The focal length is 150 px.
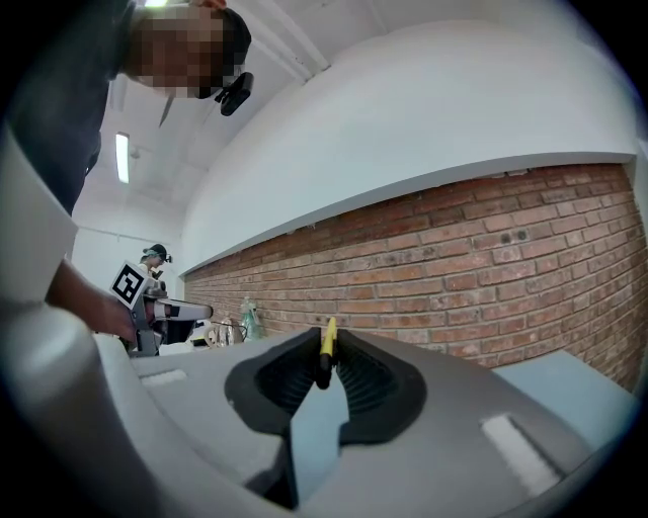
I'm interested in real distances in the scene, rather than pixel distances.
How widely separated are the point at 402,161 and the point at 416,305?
48.4 centimetres

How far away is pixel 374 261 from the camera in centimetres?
57.8

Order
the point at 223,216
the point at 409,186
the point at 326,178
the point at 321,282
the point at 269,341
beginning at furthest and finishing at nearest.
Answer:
1. the point at 223,216
2. the point at 321,282
3. the point at 326,178
4. the point at 409,186
5. the point at 269,341

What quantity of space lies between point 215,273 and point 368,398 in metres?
1.839

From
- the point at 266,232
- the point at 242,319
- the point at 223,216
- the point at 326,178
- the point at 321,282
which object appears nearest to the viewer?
the point at 326,178

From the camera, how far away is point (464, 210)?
16.37 inches

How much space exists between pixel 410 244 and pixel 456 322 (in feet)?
1.021

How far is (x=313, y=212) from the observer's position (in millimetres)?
608

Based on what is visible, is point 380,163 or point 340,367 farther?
point 380,163

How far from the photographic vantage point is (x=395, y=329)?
50.0cm

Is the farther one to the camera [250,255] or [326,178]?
[250,255]

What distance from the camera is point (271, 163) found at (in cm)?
82.8

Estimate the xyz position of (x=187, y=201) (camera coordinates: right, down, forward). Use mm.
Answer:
(-3069, -1219, 2587)

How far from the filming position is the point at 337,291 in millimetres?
645

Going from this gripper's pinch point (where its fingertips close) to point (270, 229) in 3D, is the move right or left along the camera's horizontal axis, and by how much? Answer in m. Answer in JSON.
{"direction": "left", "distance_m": 0.275}

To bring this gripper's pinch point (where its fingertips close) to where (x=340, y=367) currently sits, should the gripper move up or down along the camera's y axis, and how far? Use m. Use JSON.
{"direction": "down", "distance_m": 0.027}

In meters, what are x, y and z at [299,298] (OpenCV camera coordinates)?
(-0.142, 0.213, 0.756)

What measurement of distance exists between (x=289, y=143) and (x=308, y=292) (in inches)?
33.62

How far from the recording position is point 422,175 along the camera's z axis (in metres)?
0.389

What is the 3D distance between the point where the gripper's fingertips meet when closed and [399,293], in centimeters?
49.1

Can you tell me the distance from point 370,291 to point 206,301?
196.1cm

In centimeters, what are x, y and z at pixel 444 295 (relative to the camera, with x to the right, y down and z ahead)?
(39.0, 12.9, 42.9)

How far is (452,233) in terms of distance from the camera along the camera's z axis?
0.436 m

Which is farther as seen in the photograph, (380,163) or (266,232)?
(266,232)

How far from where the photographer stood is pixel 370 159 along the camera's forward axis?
0.483 meters

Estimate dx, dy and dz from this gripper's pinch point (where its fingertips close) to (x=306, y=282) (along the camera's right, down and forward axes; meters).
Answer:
(-0.096, 0.073, 0.637)

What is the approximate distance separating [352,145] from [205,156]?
8.053 ft
